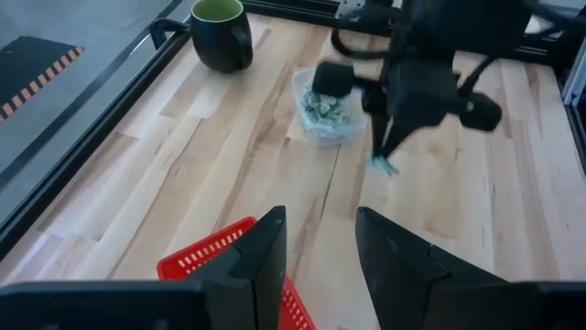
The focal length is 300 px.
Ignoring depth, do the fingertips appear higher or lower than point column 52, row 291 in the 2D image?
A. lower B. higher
B.
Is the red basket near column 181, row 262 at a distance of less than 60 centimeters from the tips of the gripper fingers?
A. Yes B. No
A.
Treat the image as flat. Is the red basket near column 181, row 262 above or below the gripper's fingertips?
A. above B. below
B.
